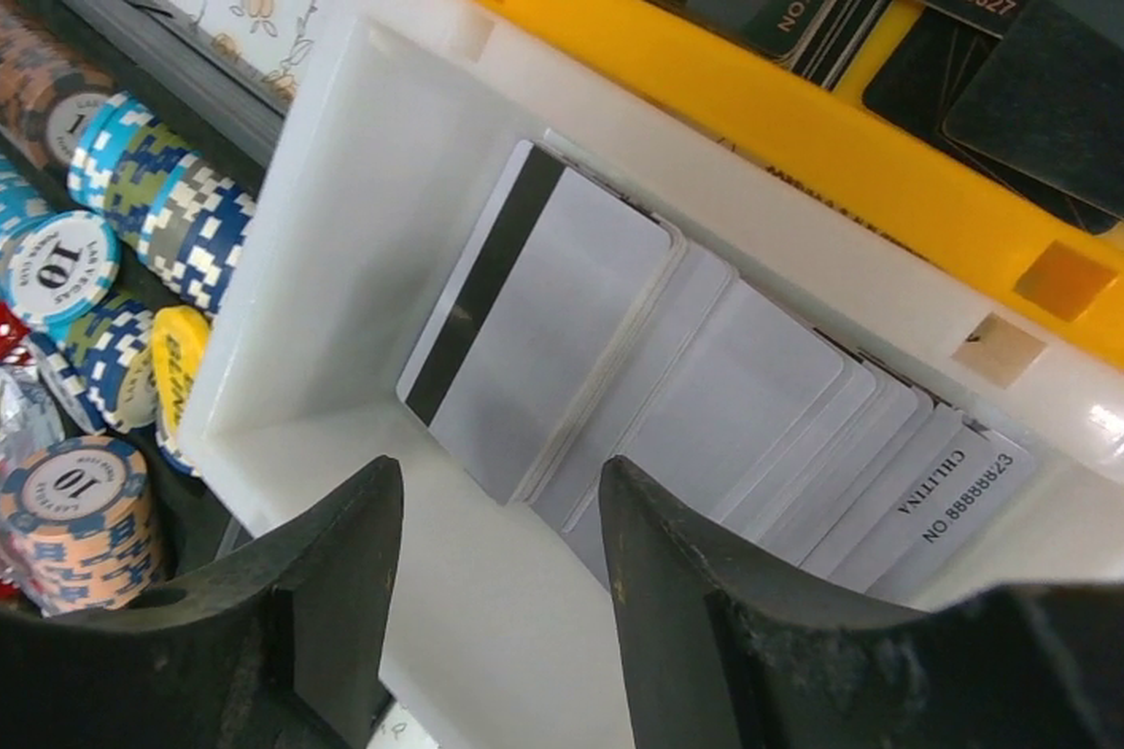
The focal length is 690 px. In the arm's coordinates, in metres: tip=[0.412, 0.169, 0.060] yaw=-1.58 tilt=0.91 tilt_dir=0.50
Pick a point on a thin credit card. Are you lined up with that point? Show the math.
Thin credit card: pixel (926, 75)
Where the gripper would land, going straight down: (600, 436)
Offset right in the image ≈ 0.074 m
Offset up in the image ≈ 0.083 m
Image right, in the arm's axes = (cos(yaw), sin(yaw)) = (cos(-1.58), sin(-1.58)) = (-0.009, -1.000)
Image up, in the arm's axes = (-sin(yaw), cos(yaw)) = (1.000, -0.009)
Move = offset right · image right + offset up · image up = 0.074 · (-0.009, -1.000) + 0.083 · (1.000, -0.009) = (0.082, -0.075) m
Target = tip + move = (0.412, 0.169) + (0.082, -0.075) = (0.494, 0.094) m
Length of the move = √(0.082² + (-0.075)²) = 0.111 m
Lined up (within 0.02 m)? 0.111 ≥ 0.02, so no
